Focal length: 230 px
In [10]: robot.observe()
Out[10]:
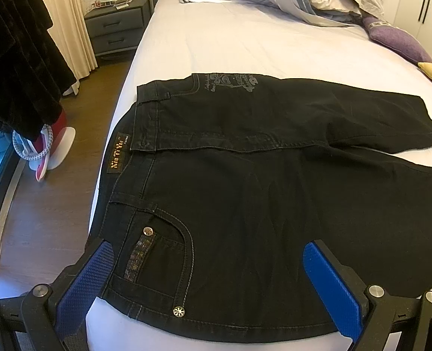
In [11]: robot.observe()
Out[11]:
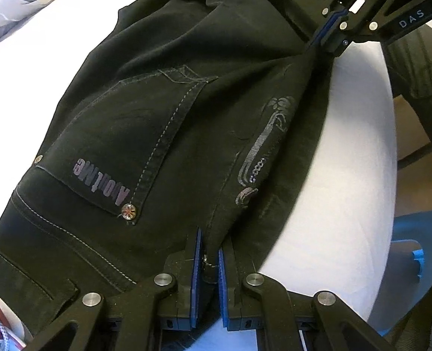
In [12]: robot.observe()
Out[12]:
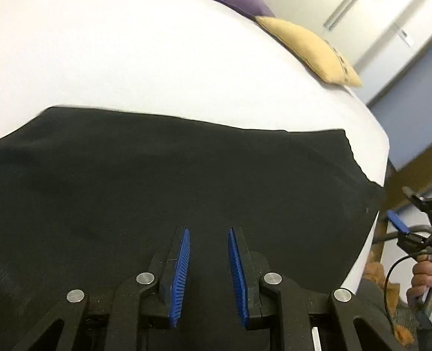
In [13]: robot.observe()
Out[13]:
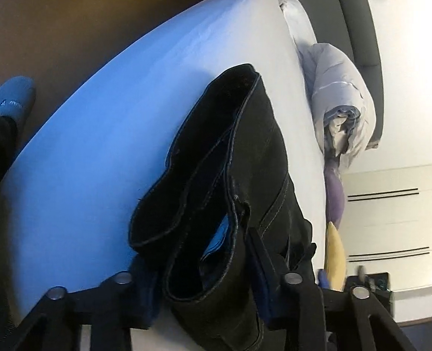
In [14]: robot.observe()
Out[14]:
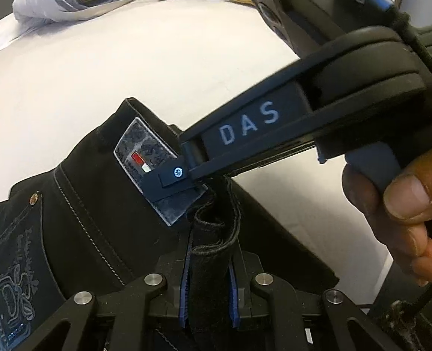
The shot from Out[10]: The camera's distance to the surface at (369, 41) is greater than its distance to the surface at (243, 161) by 47.9 centimetres.
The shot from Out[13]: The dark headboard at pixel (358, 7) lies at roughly 126.4 centimetres from the camera.
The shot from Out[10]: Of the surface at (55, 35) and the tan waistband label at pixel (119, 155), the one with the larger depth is the surface at (55, 35).
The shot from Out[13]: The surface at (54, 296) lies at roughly 6.3 centimetres from the camera.
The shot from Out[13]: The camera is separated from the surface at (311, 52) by 112.4 centimetres.
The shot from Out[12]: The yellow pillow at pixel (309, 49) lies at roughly 71.0 centimetres from the camera.
